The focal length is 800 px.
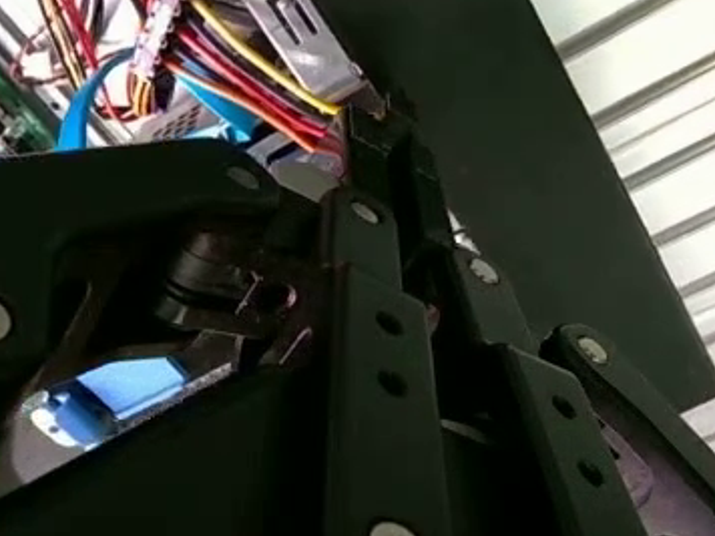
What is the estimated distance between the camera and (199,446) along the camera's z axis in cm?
7.5

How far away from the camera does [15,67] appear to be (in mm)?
321

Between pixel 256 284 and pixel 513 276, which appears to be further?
pixel 513 276

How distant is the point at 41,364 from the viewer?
0.070m

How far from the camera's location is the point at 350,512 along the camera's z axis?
67mm

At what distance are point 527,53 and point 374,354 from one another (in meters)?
0.096

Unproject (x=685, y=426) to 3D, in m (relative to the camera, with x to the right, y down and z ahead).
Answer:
(0.047, 0.023, 0.116)

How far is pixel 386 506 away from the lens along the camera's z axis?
70 mm

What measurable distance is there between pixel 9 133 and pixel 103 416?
0.155 meters

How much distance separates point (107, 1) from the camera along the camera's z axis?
299 mm

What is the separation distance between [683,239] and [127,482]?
0.389 m

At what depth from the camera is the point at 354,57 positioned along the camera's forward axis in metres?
0.160

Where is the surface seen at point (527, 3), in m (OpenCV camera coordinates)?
(0.033, -0.052, 0.154)

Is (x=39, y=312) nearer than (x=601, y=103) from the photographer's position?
Yes

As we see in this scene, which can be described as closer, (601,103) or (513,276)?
(513,276)

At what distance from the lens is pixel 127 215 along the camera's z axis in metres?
0.092

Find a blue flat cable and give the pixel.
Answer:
[79,115]
